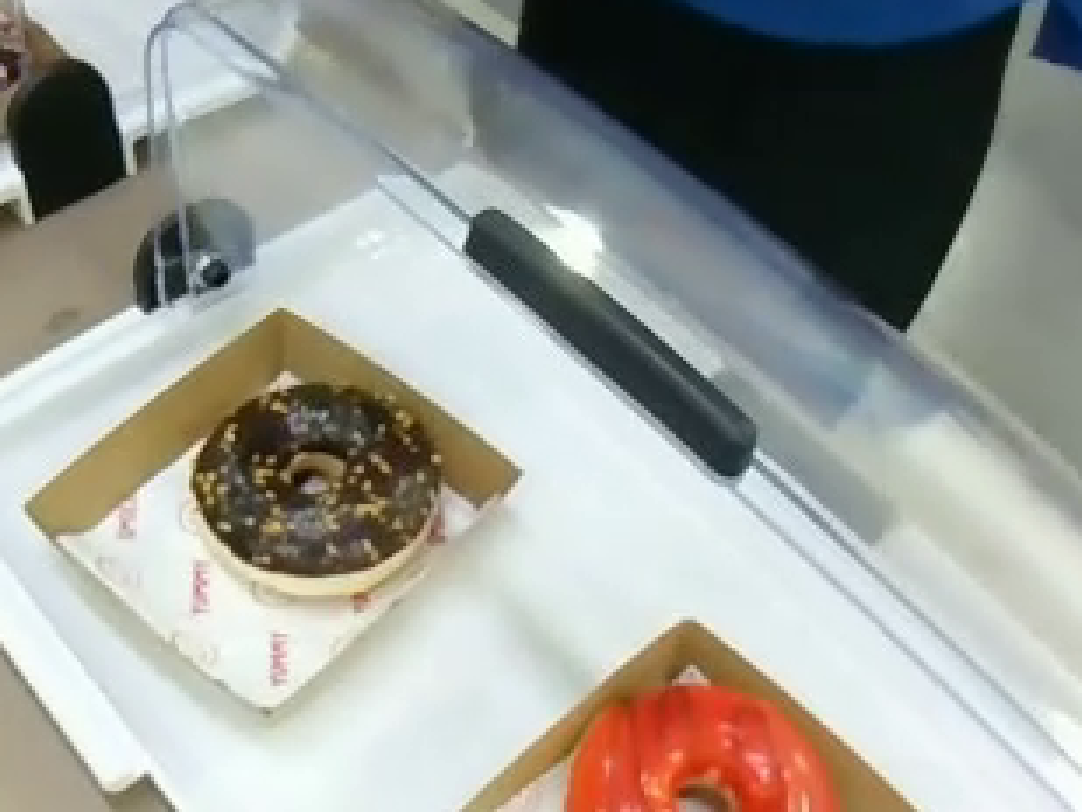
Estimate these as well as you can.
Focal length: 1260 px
Prompt: Depth of the red glazed donut @ (670, 754) from the viewer? Use cm. Answer in a sentence.
Response: It's about 40.3cm away.

Prompt: Judging by the image, how wide do you think the chocolate donut @ (320, 477) is? Use cm. Tell me briefly.
Response: About 9.2cm, judging by the image.

